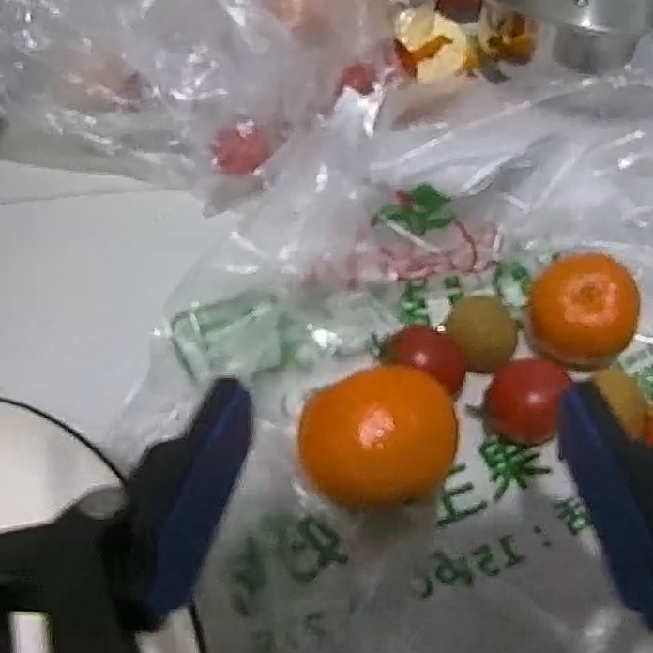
> Which direction, right or left, gets the white plate @ [21, 467] over to the orange @ [375, 437]?
[A] left [B] right
B
> Is the orange @ [375, 437] skinnier than 7.9 cm?
[A] Yes [B] No
A
